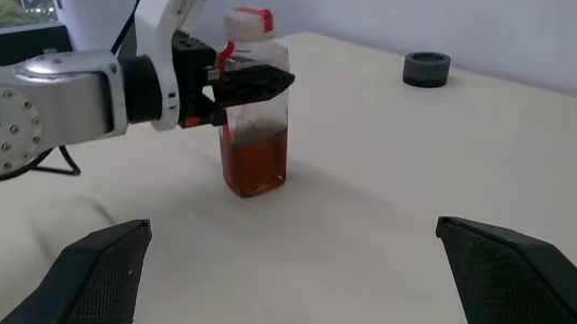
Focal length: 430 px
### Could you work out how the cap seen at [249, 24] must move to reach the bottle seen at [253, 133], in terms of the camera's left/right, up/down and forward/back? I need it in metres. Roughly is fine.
right 0.00 metres, then down 0.07 metres, then forward 0.05 metres

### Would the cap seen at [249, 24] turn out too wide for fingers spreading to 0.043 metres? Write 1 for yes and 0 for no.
0

